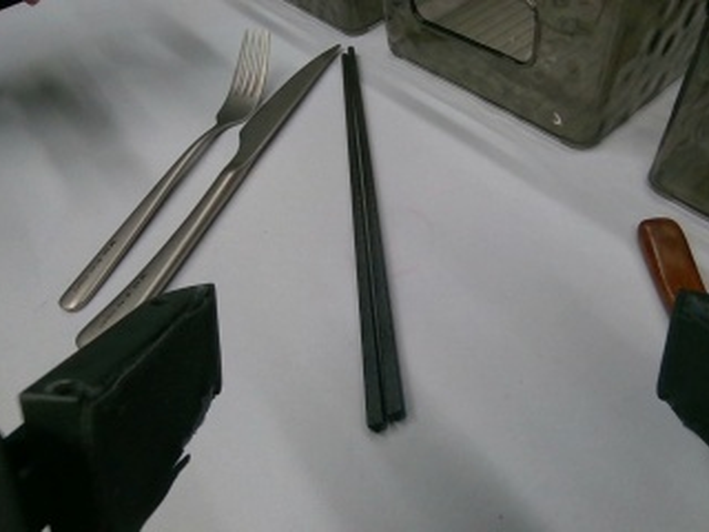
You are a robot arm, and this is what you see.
Operator: Compute the depth of the wooden spoon at 670,260 in camera coordinates. Give it in cm. Reply in plain English.
Robot: The wooden spoon at 670,260 sits about 17.2 cm away.
Operator: Depth-wise, which is further back, the black chopsticks at 368,233 or pixel 399,56? Reply in plain English.
Robot: The farther one is pixel 399,56.
Operator: I want to know how far the wooden spoon at 670,260 is from the black chopsticks at 368,233. Give it in cm. Reply in plain English.
Robot: Estimated: 12.0 cm.
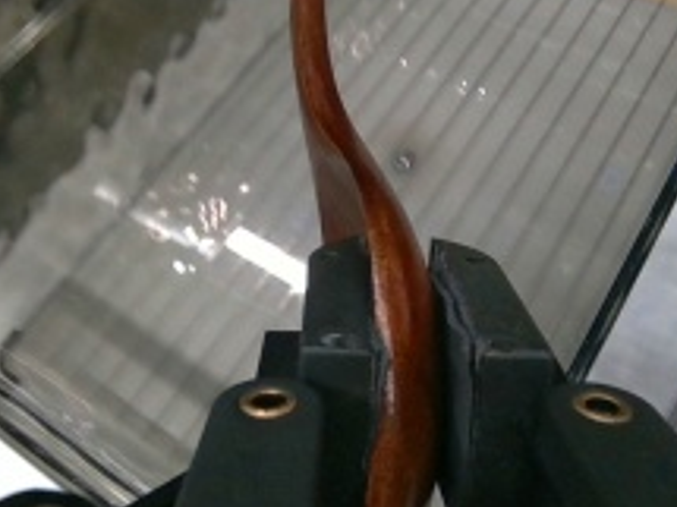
Operator: Compute the depth of pixel 48,11 in camera coordinates. Give it in cm. Reply in plain English.
Robot: Pixel 48,11 sits about 20.1 cm away.
Operator: Depth-wise, which is further back, pixel 379,360 or pixel 558,222? Reply in plain English.
Robot: The farther one is pixel 558,222.
Operator: I want to know how far pixel 417,300 is from pixel 48,11. Give it in cm. Reply in plain English.
Robot: Estimated: 16.9 cm.
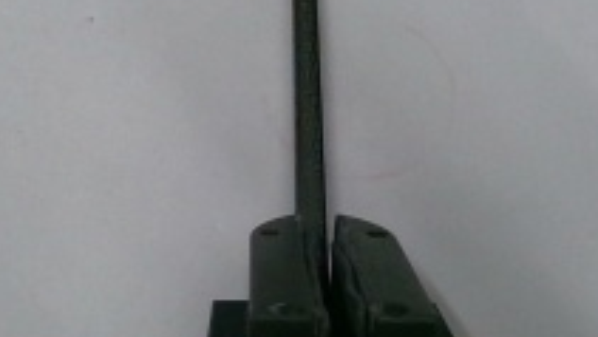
Operator: Compute the depth of the stick at 307,63 in camera coordinates. Give it in cm. Reply in plain English.
Robot: The stick at 307,63 sits about 13.0 cm away.
Operator: Depth-wise, which is further back, pixel 279,281 or pixel 179,284? Reply in plain English.
Robot: The farther one is pixel 179,284.
Operator: I want to know how far pixel 202,63 is from the stick at 307,63. Give it in cm. Reply in plain English.
Robot: Estimated: 2.2 cm.
